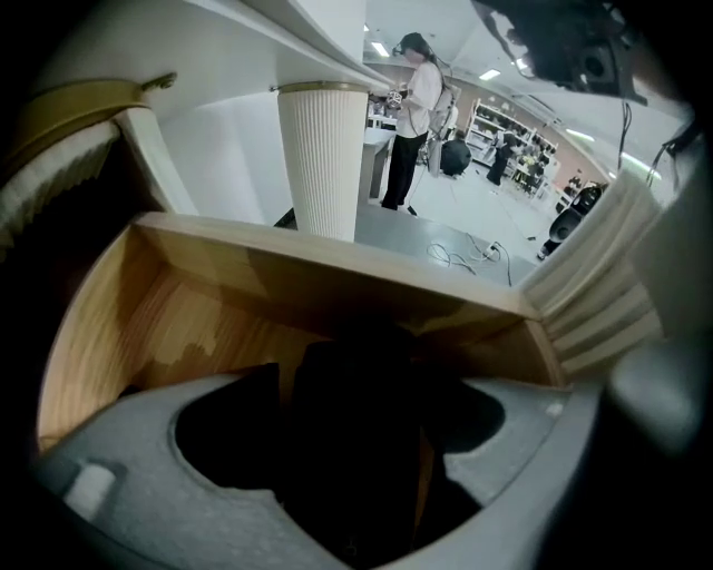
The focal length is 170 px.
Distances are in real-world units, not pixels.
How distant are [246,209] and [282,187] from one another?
25.7cm

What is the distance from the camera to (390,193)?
4.038 feet

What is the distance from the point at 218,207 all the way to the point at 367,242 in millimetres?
649

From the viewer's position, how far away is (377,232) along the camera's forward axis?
84.8 cm

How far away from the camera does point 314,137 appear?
14.54 inches

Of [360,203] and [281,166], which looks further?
[360,203]

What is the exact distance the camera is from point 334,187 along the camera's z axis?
499 millimetres

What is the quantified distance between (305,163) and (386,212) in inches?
24.65

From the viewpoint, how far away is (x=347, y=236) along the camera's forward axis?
2.239 feet

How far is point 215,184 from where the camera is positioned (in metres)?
0.437

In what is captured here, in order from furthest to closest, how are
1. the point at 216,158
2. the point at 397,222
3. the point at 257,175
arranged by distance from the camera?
the point at 397,222
the point at 257,175
the point at 216,158

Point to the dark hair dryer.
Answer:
[357,424]

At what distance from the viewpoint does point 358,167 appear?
50.7 centimetres

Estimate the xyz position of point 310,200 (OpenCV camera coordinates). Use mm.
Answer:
(-146, -278, 526)

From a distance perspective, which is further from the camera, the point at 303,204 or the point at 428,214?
the point at 428,214

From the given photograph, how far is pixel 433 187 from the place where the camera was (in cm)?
160.6

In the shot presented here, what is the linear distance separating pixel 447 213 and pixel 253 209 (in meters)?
1.494

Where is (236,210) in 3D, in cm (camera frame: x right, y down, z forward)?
(-48.3, -29.8, 58.2)
